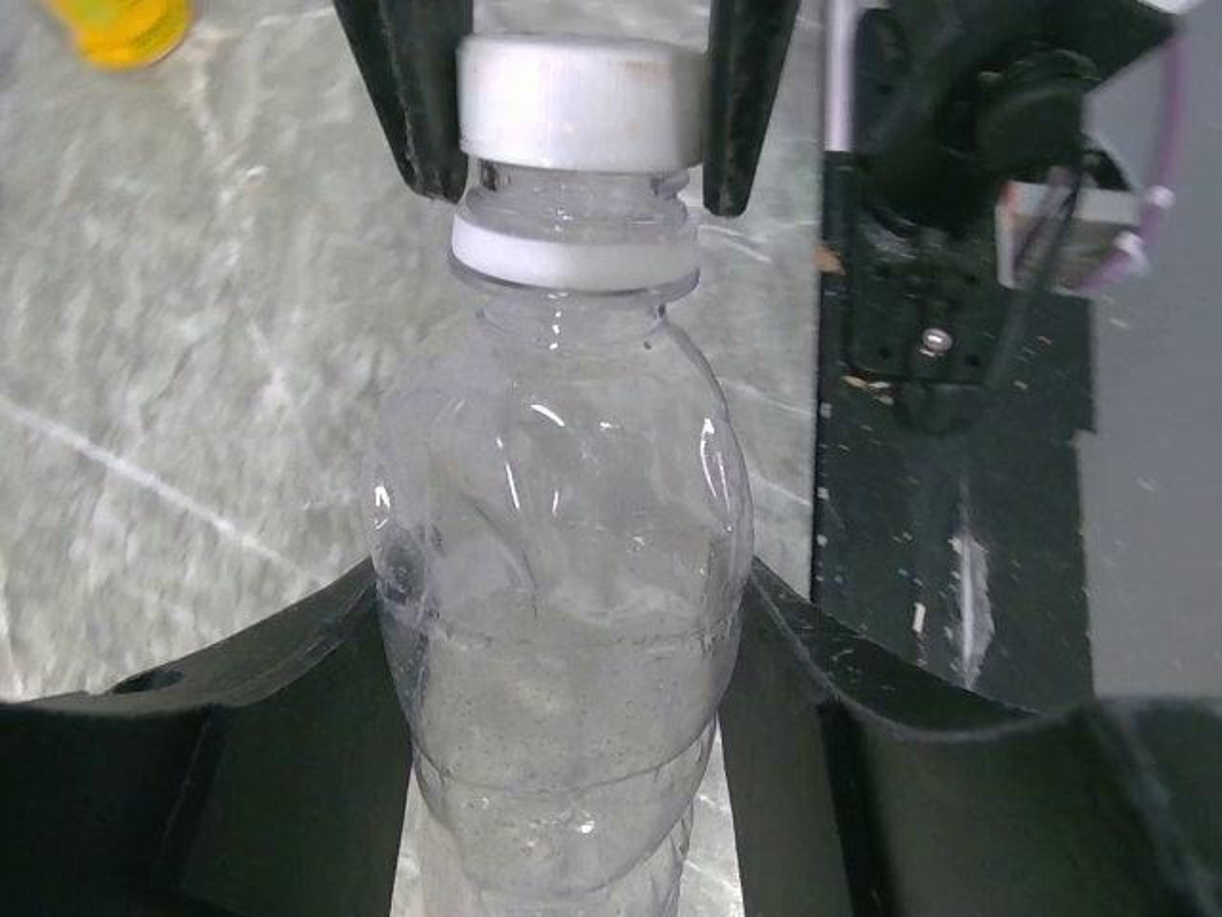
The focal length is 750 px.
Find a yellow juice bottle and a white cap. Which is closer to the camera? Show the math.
Yellow juice bottle: pixel (117, 33), depth ≈ 36.4 cm
White cap: pixel (579, 104), depth ≈ 7.5 cm
Comparison: 7.5 < 36.4
Closer to the camera: white cap
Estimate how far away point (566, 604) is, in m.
0.091
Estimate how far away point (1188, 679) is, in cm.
30.7
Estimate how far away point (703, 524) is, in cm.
9.4
